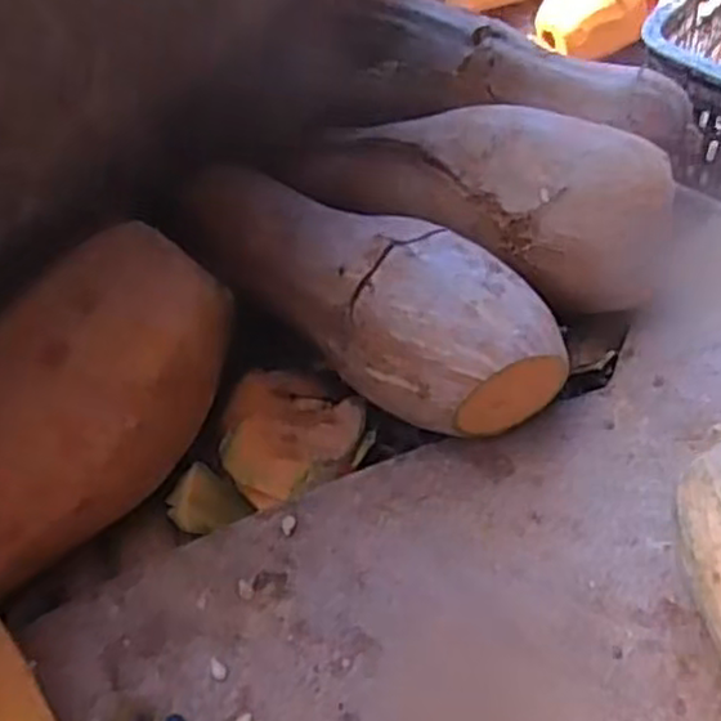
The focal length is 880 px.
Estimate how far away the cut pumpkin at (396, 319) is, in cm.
55.5
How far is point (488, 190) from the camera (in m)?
0.543
